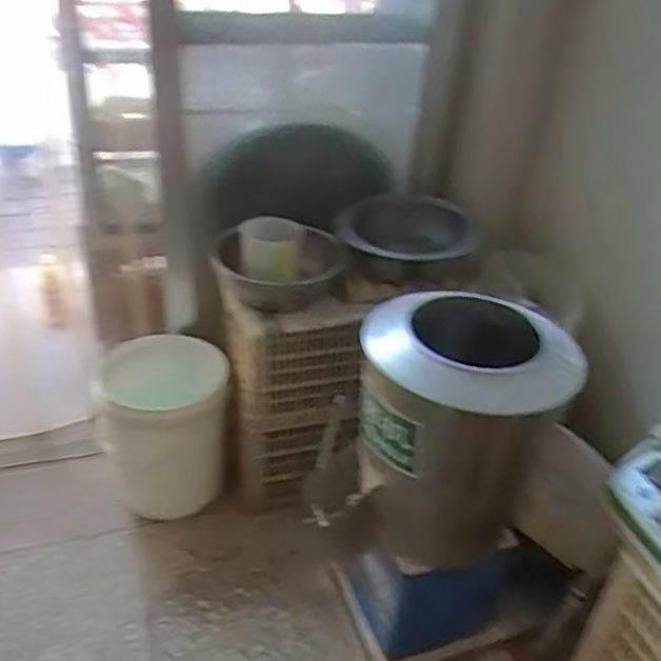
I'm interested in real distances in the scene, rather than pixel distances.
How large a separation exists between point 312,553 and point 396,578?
0.976 feet

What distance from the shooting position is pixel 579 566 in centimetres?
138.3

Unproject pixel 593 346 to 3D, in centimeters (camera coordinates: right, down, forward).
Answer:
(69.1, 4.3, 175.9)

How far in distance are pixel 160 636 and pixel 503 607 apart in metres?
0.73

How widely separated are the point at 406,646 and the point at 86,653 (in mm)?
655

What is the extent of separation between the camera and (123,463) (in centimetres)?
158.8

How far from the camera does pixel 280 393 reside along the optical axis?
1.58 meters

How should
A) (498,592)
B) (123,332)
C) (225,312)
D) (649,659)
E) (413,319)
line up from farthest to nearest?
(123,332) → (225,312) → (498,592) → (413,319) → (649,659)

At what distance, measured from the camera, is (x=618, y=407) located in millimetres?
1790

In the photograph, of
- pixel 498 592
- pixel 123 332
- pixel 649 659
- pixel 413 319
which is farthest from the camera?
pixel 123 332

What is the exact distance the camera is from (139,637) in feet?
4.64

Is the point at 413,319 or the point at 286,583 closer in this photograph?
the point at 413,319

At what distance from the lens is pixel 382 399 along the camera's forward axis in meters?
1.14

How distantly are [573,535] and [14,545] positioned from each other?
4.159 feet

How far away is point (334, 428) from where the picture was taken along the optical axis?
1.49 metres

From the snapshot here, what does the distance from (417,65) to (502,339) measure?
1.02 m

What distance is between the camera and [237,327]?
1.53 meters

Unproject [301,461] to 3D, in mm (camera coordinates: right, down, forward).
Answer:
(-73, 332, 1695)

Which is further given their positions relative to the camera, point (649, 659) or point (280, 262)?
point (280, 262)

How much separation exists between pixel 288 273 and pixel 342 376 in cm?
29.3

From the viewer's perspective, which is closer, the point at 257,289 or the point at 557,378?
the point at 557,378

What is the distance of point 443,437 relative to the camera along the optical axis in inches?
43.65

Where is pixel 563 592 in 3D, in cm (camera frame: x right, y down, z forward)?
(49.0, 54.9, 140.3)
